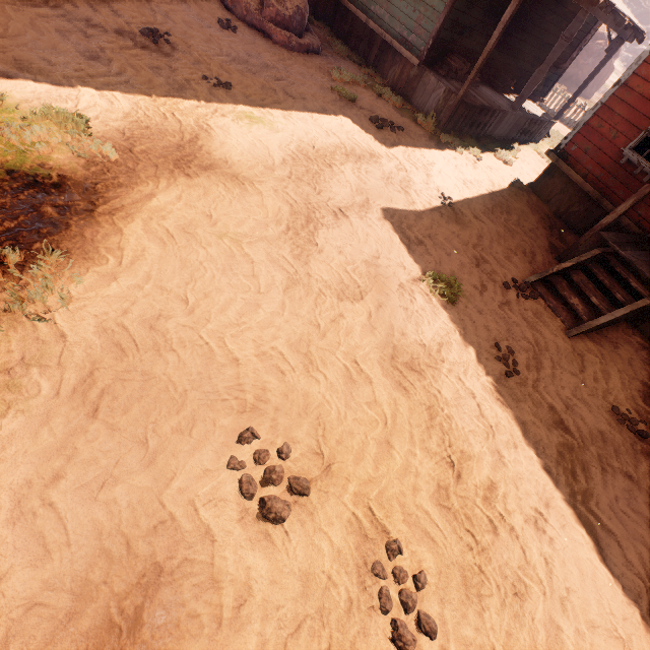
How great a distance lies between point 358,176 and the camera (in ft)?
20.1

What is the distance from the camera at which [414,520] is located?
2.85m

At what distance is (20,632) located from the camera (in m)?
1.76

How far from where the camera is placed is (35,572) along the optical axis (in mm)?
1908

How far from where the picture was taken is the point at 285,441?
2.84 meters

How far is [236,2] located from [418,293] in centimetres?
1012

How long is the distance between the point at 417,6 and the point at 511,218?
6755mm

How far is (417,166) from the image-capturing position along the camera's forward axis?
290 inches

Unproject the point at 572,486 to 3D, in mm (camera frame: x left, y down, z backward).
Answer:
(-2803, 1836, -3684)

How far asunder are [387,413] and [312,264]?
2.09 meters

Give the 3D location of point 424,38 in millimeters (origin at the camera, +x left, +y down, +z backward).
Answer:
(-2764, -8007, -9070)

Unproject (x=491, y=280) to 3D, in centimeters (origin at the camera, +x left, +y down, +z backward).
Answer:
(-286, -76, -560)

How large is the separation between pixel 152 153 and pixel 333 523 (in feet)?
16.5

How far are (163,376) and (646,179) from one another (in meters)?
10.0

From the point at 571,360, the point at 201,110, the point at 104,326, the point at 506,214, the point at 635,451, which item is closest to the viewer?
the point at 104,326

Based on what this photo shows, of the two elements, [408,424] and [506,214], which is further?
[506,214]

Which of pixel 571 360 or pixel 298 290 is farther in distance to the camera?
pixel 571 360

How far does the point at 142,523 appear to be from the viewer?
2.19 metres

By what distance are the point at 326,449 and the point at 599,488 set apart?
343cm

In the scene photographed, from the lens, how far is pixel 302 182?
529 centimetres

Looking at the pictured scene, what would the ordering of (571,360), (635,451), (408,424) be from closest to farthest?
(408,424), (635,451), (571,360)

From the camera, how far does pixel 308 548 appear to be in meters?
2.43

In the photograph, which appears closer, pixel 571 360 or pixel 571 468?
pixel 571 468
